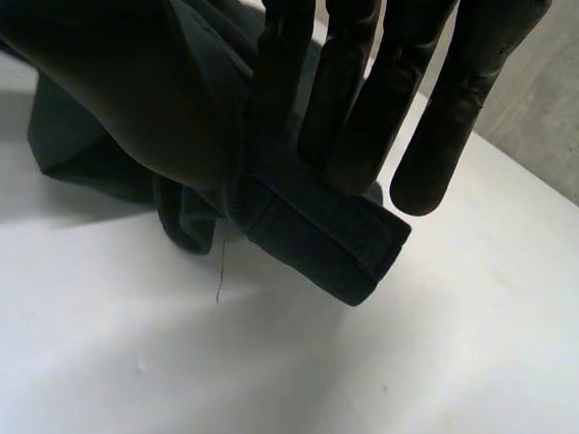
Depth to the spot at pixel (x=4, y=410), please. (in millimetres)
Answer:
134
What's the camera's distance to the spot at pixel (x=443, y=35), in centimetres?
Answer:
65.6
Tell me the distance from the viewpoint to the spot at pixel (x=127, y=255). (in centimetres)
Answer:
19.8
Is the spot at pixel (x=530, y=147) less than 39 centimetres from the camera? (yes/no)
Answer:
no
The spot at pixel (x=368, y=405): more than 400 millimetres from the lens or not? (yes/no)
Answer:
no
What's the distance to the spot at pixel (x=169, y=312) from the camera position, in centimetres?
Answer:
18.3
